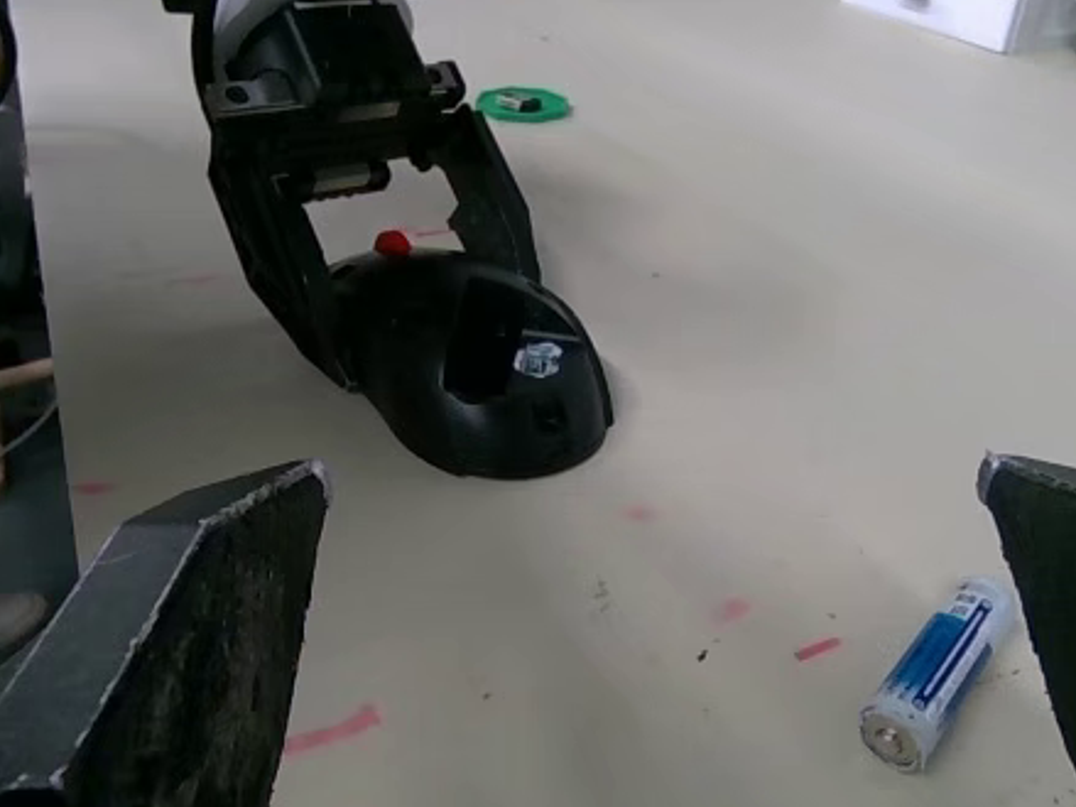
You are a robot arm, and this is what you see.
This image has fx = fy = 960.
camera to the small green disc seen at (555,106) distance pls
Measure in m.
0.491
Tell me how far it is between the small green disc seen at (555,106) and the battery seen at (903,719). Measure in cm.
39.1
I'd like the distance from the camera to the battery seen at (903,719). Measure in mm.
171
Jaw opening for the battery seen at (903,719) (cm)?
1.3
